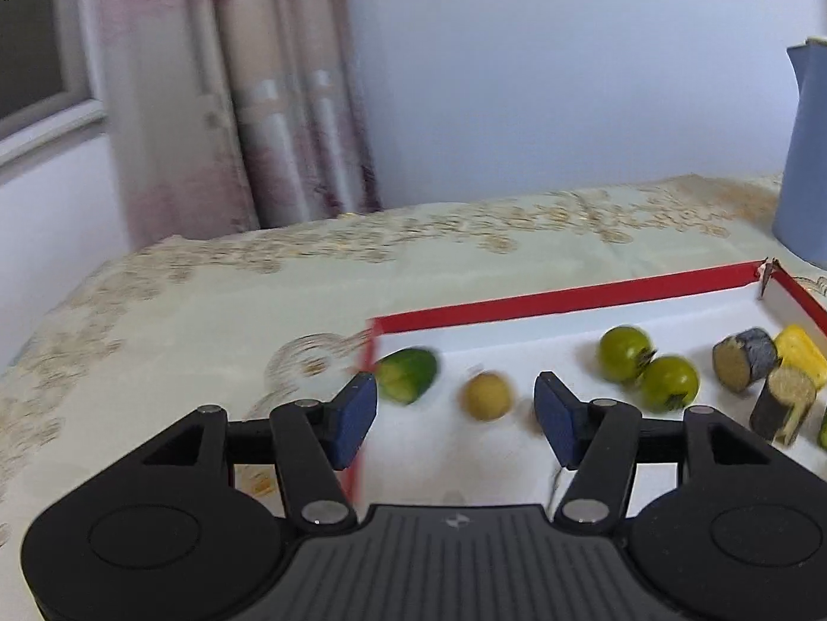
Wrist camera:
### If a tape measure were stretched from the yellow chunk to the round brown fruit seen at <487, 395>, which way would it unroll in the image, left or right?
left

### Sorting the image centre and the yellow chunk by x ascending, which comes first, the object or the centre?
the centre

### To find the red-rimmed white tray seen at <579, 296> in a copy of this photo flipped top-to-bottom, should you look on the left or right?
right

